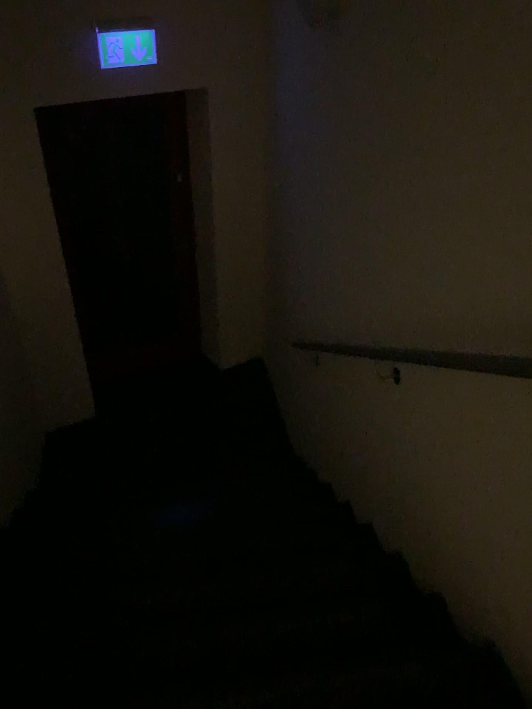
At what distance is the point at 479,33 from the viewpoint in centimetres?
130

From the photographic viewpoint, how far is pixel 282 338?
3.94m

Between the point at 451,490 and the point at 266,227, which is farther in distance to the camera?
the point at 266,227

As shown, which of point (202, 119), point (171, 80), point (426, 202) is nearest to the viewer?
point (426, 202)

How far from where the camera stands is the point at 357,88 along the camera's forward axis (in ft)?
6.77

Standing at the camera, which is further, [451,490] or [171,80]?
[171,80]

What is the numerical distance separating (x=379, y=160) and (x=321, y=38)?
2.62 ft

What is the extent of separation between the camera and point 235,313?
455 cm

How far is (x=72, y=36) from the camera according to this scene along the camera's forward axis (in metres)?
2.99

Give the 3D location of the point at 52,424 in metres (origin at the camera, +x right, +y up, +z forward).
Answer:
(-1.39, -0.50, 3.87)

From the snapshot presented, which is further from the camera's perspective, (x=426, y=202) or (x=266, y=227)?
(x=266, y=227)

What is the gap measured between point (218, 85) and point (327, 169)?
1.44 metres

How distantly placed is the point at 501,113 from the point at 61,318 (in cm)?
308

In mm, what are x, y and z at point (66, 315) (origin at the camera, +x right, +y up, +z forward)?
(-1255, 197, 3738)

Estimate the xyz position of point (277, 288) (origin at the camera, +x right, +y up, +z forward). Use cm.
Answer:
(8, 39, 394)

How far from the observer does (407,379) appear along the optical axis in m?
1.96

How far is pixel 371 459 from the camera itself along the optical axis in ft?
7.79

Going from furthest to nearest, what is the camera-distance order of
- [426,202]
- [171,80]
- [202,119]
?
[202,119], [171,80], [426,202]

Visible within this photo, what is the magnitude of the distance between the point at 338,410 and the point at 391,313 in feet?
2.80

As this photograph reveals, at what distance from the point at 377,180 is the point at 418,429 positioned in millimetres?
843

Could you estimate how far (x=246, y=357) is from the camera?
190 inches

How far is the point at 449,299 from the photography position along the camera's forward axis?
62.2 inches

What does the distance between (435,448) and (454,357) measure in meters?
0.33
